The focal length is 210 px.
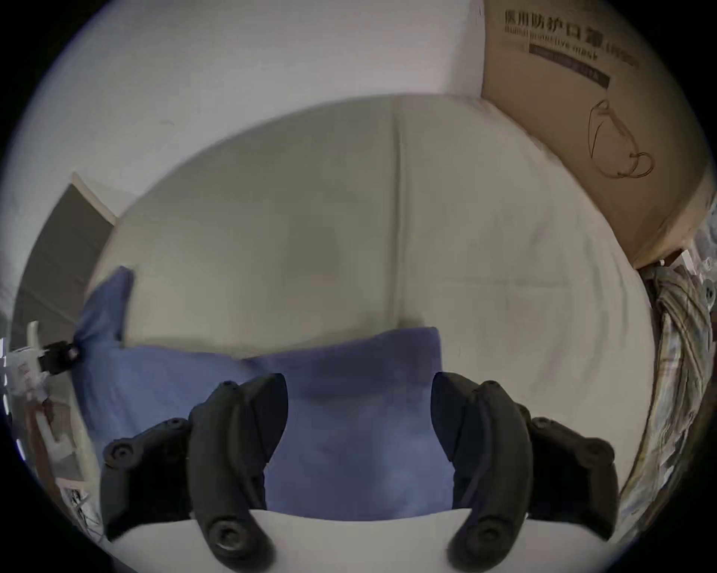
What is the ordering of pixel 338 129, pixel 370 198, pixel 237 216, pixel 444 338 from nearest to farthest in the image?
pixel 444 338 < pixel 370 198 < pixel 237 216 < pixel 338 129

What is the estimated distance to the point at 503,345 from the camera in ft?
0.42

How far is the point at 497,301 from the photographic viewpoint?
0.14m

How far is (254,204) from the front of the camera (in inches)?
9.32

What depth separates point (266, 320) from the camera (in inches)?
6.38

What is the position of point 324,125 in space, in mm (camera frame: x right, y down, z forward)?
(-65, -308, 326)

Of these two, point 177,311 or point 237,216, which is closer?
point 177,311

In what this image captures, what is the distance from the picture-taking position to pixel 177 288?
0.20 m

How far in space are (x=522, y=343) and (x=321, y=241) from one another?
0.19 meters

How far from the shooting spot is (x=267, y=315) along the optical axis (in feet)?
0.54

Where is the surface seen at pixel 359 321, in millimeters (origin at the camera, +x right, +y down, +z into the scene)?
(1, 25, 151)

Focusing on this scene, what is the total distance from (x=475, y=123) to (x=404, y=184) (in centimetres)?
26.4

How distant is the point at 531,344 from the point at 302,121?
0.54m

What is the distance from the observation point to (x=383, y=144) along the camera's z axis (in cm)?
25.8

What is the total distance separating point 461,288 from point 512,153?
0.889ft

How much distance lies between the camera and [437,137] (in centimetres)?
25.5

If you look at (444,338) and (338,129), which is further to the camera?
(338,129)

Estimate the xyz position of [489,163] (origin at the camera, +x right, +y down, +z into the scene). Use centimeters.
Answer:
(17.4, -16.5, 21.7)

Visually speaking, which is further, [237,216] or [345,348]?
[237,216]

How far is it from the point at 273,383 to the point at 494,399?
9.9 centimetres

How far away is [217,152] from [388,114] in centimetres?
42.6

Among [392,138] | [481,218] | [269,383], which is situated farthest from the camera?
[392,138]

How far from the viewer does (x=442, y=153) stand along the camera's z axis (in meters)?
0.23
